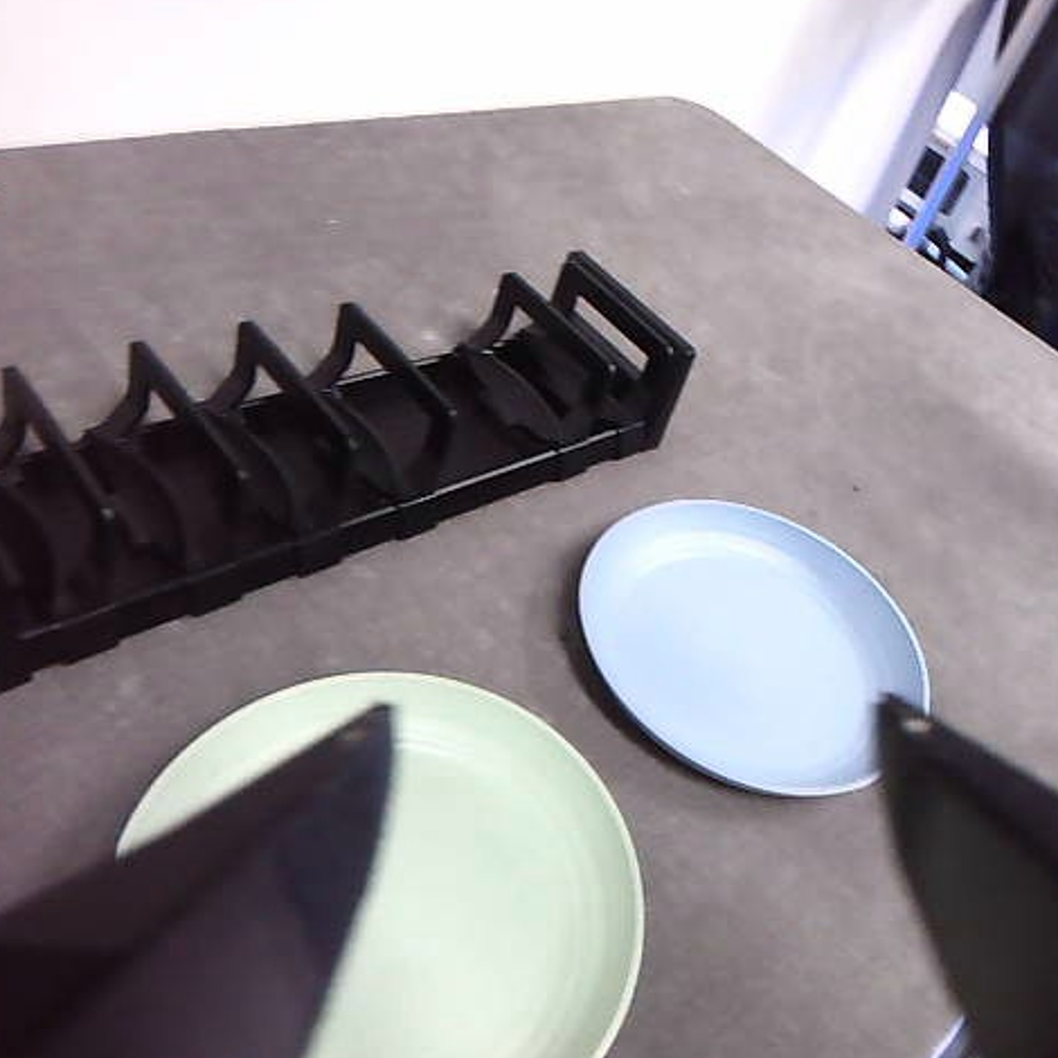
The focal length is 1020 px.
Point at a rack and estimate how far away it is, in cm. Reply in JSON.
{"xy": [147, 523], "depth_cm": 48.2}
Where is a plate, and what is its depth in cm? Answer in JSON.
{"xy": [496, 942], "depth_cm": 40.9}
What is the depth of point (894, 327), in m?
0.898
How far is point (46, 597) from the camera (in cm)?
43.4
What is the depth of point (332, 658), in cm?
48.6
